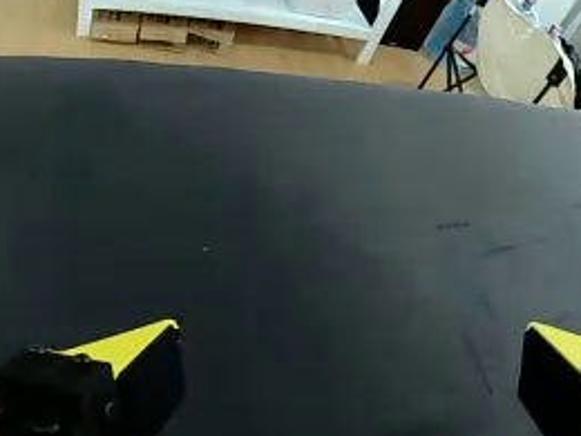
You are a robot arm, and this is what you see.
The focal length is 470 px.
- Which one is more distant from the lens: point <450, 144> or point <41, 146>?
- Point <450, 144>, I'd say.
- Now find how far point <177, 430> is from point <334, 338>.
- Just about 4.7 inches.
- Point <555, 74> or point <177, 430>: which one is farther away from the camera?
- Point <555, 74> is farther.
